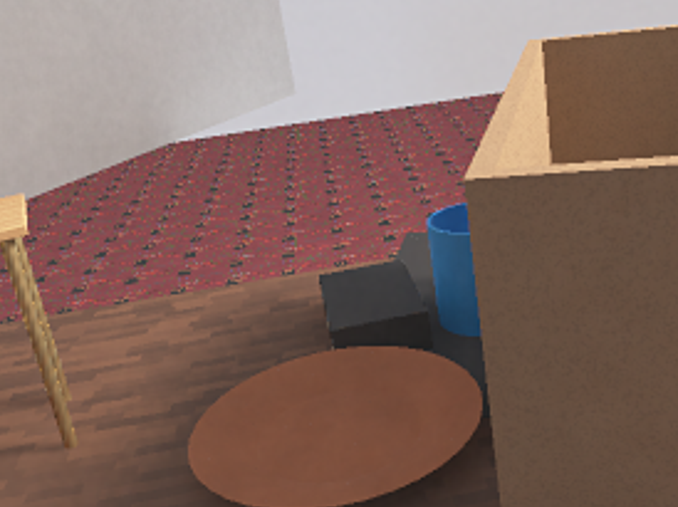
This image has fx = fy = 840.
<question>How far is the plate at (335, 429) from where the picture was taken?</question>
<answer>about 576 mm</answer>
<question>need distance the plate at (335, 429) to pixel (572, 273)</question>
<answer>about 294 mm</answer>
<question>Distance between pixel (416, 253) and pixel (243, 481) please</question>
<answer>about 402 mm</answer>
